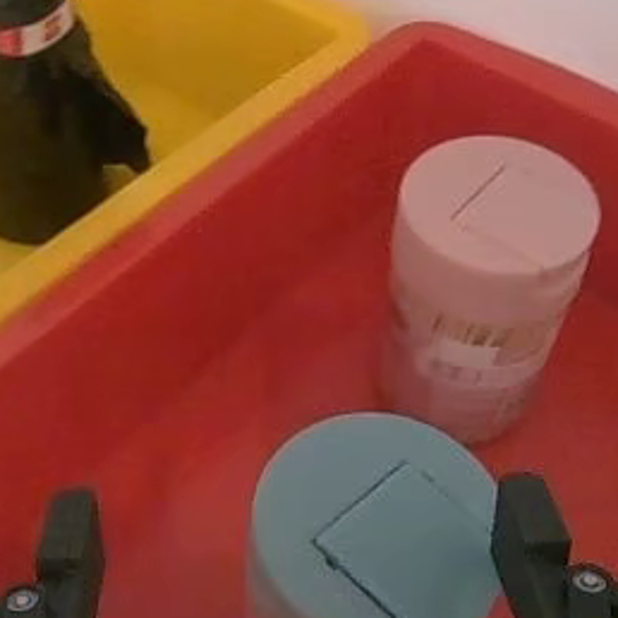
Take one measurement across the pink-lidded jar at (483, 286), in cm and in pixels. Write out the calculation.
Physical size ≈ 4.6 cm
Endpoints: (390, 255), (565, 314)
Size in the image = √((565 - 390)² + (314 - 255)²) = 185 px
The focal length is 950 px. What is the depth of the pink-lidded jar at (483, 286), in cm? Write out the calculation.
Distance = focal length · physical size / size in the image = 950 · 4.6 / 185 = 23.6 cm
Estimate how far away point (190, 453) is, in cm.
27.7
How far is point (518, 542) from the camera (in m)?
0.16
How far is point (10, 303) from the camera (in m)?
0.23
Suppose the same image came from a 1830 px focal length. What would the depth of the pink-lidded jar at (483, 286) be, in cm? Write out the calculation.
Distance = focal length · physical size / size in the image = 1830 · 4.6 / 185 = 45.5 cm
